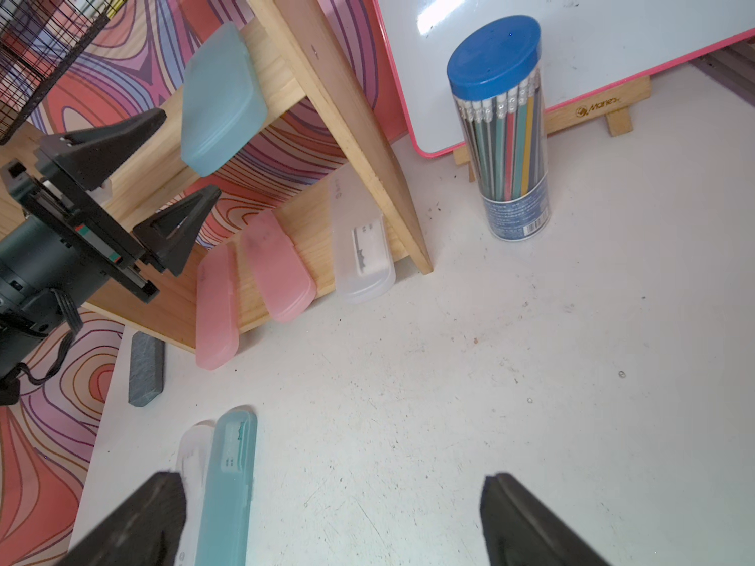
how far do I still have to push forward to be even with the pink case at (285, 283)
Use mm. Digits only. 375
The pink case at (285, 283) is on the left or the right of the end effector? left
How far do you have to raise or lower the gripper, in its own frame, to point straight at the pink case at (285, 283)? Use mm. 105 down
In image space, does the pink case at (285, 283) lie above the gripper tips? yes
